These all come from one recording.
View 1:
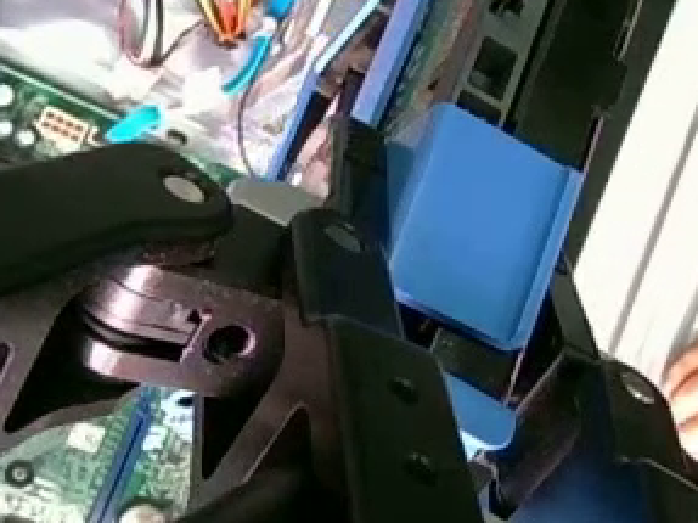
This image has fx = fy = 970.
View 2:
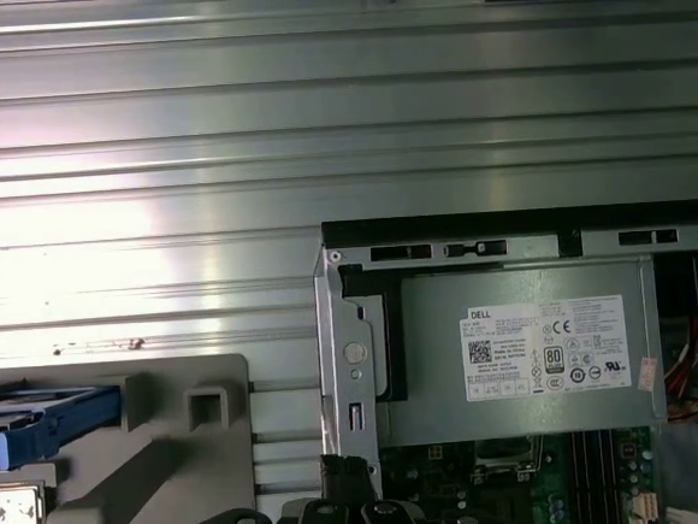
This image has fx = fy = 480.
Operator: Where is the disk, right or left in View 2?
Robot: left
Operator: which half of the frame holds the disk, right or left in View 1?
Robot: right
